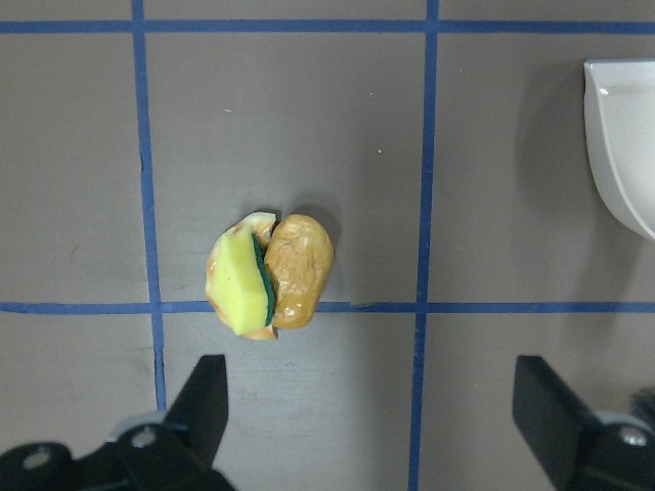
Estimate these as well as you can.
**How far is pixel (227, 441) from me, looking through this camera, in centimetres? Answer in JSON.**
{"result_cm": 44.2}

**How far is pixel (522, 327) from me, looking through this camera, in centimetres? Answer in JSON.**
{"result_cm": 42.9}

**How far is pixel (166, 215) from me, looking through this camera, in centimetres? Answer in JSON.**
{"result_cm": 41.3}

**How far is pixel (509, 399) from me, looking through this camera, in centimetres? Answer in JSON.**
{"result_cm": 43.7}

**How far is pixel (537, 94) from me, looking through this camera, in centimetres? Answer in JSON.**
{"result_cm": 40.0}

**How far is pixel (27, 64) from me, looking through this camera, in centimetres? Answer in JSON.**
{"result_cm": 39.5}

